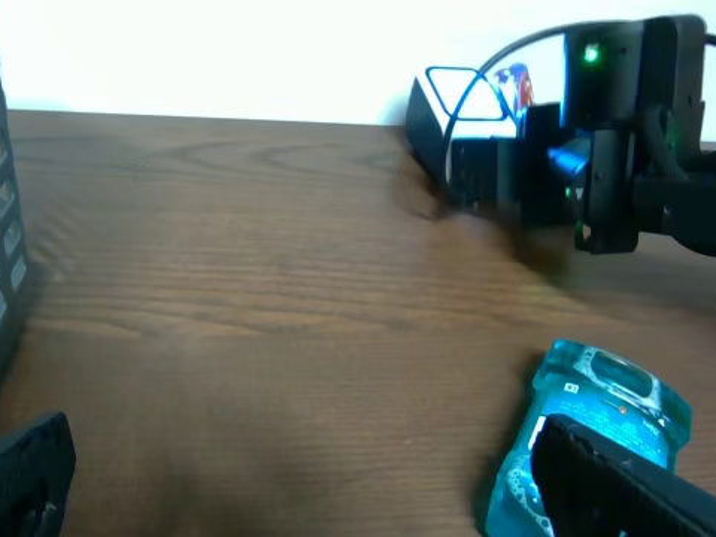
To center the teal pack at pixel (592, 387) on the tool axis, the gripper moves 15 cm to the right and 9 cm down.
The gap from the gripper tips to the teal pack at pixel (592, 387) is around 22 cm.
